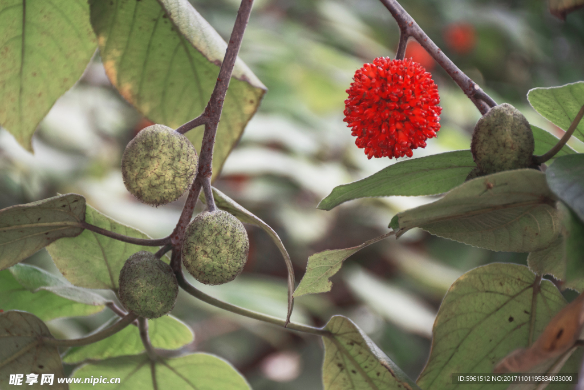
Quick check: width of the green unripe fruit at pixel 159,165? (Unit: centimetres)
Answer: It measures about 1.9 cm.
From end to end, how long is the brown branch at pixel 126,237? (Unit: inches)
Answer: It measures roughly 0.9 in.
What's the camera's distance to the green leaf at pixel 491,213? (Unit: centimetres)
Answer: 18.4 cm from the camera.
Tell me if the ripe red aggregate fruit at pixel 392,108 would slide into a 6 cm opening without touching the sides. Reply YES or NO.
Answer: YES.
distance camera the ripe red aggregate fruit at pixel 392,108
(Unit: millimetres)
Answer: 216 mm or so.
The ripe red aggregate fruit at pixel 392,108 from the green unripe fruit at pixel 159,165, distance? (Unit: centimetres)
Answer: roughly 7.1 cm
